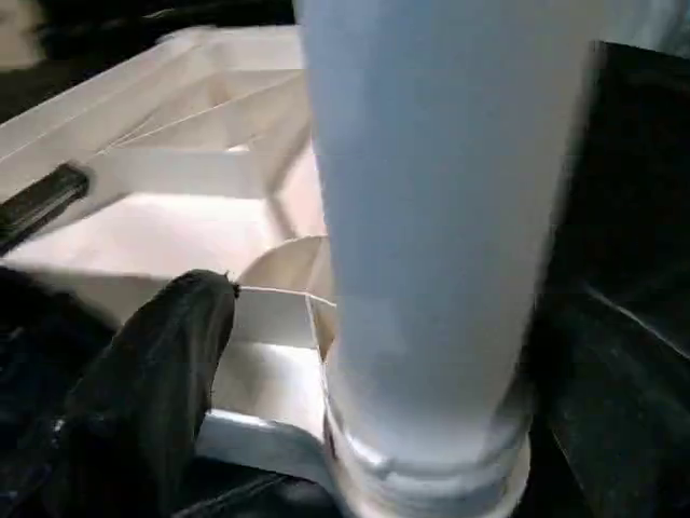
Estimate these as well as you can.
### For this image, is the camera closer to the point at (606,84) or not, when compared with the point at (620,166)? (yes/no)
no

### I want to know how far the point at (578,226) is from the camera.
about 238 millimeters

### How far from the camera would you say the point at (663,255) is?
about 215 millimeters

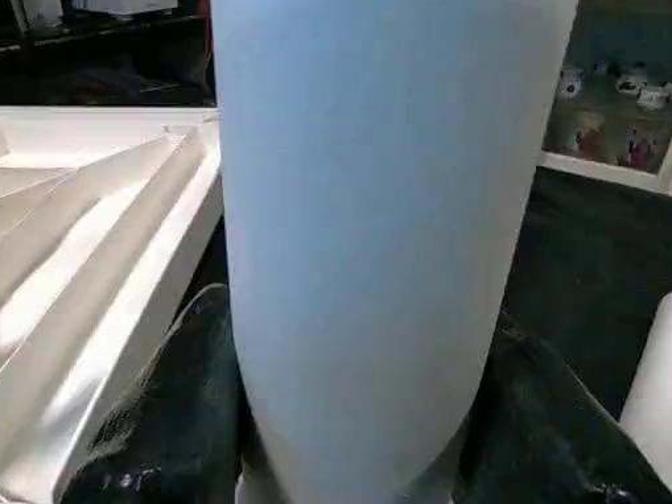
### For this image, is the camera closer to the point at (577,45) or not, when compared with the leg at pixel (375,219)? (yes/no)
no

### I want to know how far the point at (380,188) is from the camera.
about 52 millimeters

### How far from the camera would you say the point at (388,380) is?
about 62 millimeters

